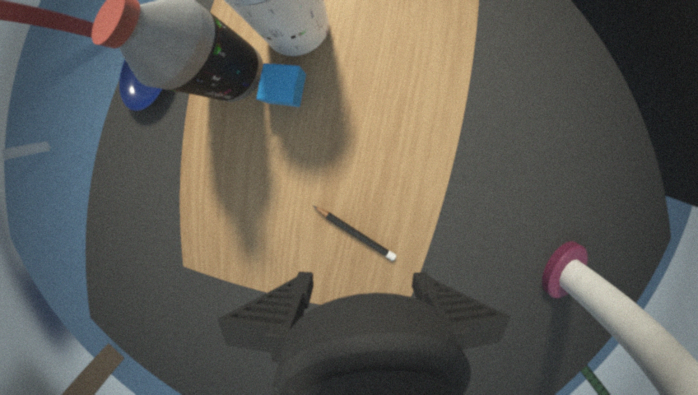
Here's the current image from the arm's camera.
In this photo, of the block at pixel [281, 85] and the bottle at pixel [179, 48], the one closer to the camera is the bottle.
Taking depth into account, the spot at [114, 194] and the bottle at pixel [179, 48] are 310 millimetres apart.
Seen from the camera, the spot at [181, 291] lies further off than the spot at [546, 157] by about 55 millimetres.
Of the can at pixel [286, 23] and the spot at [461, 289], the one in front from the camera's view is the can at pixel [286, 23].
